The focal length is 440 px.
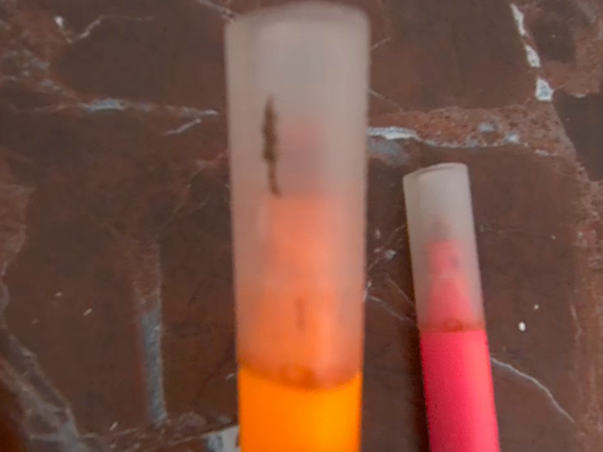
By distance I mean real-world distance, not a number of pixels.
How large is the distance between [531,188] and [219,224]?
0.084 m

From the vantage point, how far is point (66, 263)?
98 mm

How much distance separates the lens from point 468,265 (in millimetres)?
101

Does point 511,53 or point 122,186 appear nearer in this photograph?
point 122,186

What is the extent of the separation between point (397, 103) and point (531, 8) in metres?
0.051

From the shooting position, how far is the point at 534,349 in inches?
4.47

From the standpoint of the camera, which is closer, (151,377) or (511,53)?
(151,377)

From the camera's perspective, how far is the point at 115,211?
4.01 inches

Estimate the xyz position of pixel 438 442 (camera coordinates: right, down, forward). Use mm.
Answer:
(30, 45, 97)

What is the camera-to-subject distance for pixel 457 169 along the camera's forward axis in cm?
10.4

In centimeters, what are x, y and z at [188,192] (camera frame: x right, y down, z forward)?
(-2.7, -0.7, 10.5)

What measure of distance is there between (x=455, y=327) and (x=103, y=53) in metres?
0.101

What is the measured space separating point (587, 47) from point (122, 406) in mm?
154

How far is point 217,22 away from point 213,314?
68 mm

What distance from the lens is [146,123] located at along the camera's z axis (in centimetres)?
10.6

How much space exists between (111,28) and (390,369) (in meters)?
0.102

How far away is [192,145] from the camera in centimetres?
10.7

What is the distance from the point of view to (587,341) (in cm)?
11.7

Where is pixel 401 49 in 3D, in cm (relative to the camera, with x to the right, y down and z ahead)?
(2.7, -4.4, 12.1)

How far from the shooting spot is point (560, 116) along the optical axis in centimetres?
12.6
